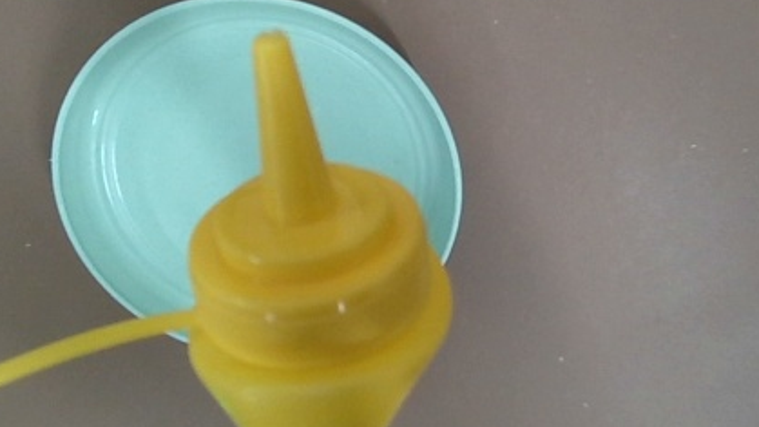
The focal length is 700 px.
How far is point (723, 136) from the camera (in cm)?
36.2
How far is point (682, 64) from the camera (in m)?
0.34
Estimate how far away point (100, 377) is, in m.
0.43
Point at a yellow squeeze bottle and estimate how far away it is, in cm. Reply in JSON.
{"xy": [317, 324], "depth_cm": 14.1}
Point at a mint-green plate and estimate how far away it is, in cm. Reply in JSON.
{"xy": [158, 116], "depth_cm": 34.3}
